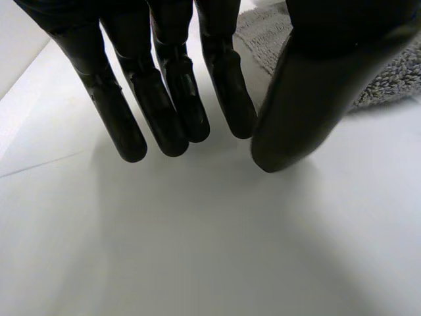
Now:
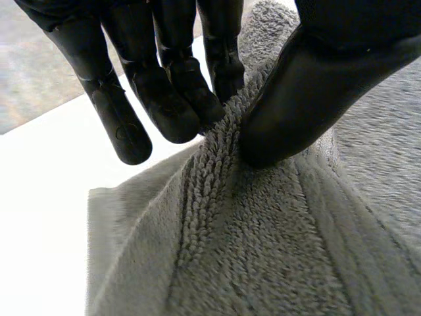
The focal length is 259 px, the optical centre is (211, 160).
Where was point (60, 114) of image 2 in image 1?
out of view
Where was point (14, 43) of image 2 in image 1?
out of view
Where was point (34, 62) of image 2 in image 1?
out of view
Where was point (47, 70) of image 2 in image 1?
out of view
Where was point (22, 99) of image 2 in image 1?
out of view
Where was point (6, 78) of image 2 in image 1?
out of view
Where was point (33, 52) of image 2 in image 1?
out of view
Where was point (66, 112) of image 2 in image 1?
out of view
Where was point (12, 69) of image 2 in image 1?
out of view
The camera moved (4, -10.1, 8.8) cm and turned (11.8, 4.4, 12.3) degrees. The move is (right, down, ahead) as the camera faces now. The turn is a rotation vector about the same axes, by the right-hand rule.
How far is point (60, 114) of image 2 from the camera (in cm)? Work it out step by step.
Match in image 1: out of view, so can't triangulate
Depth ≈ 45.2 cm
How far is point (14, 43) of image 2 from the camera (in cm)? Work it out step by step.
Match in image 1: out of view, so can't triangulate
Depth ≈ 44.5 cm
